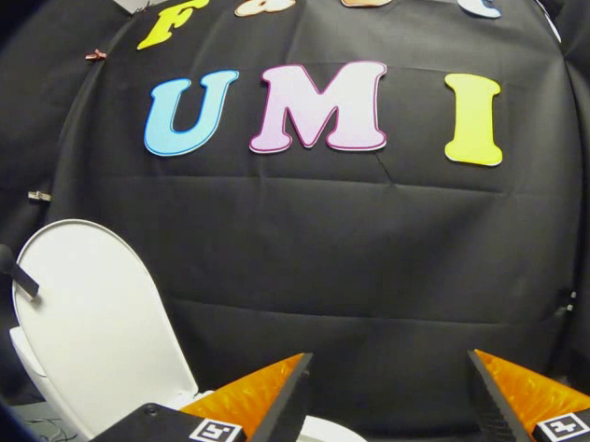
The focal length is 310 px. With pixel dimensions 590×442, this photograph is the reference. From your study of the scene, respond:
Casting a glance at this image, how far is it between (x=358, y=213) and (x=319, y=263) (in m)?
0.160

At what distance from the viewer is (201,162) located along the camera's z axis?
0.812 metres

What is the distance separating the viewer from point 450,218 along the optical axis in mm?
626

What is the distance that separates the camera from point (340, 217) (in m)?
0.692

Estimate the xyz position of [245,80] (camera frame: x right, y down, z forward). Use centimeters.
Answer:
(-17.7, -46.4, 81.0)

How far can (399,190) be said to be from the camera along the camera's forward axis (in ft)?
2.169

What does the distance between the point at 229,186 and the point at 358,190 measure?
0.331 m

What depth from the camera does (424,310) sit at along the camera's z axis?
0.627 metres

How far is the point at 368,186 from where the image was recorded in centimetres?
68.1

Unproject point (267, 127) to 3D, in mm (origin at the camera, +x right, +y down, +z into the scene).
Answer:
(-83, -273, 760)

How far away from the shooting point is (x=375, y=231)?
66.9 centimetres

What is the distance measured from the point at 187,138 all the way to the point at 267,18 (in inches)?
21.58

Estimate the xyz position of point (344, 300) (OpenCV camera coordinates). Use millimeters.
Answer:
(108, 210, 676)

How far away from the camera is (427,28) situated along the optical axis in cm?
68.2

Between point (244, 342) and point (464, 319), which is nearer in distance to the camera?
point (464, 319)

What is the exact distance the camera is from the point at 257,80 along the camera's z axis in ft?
2.618

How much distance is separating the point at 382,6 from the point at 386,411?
1380mm

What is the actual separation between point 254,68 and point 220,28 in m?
0.353

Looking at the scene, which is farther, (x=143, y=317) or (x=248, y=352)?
(x=248, y=352)

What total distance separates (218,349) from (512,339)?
778 mm

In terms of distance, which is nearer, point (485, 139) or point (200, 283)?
point (485, 139)
